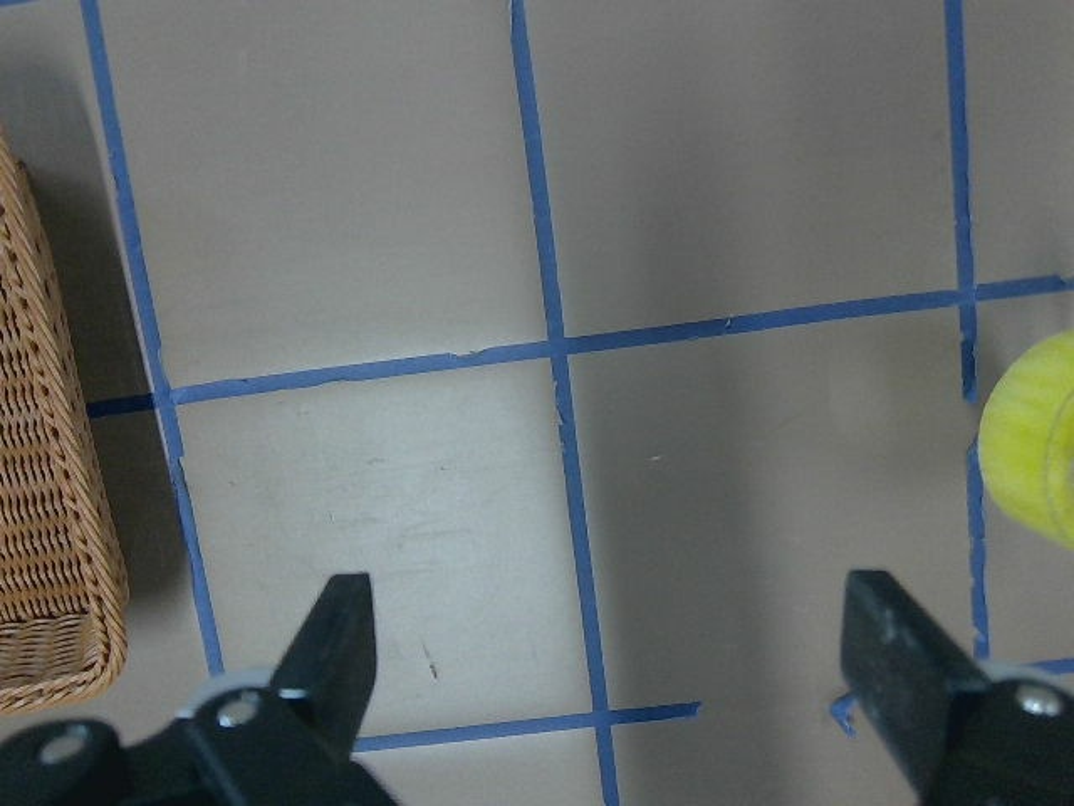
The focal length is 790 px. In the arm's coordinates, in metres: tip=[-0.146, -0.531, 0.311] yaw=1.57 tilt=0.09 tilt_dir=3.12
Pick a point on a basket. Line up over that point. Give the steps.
Basket: at (61, 561)
Going straight down, the gripper lands at: (581, 402)
Offset right in the picture: about -0.314 m
Offset up in the picture: about -0.092 m
Picture right, in the arm's axes = (cos(yaw), sin(yaw)) = (cos(1.57), sin(1.57)) = (0.001, 1.000)
Picture up, in the arm's axes = (-sin(yaw), cos(yaw)) = (-1.000, 0.001)
Move = offset right * picture right + offset up * picture up = -0.314 * (0.001, 1.000) + (-0.092) * (-1.000, 0.001) = (0.092, -0.314) m
Target = tip + move = (-0.146, -0.531) + (0.092, -0.314) = (-0.054, -0.845) m
Distance to move = sqrt(0.092^2 + (-0.314)^2) = 0.327 m
Already lined up (within 0.02 m)? 0.327 >= 0.02, so no
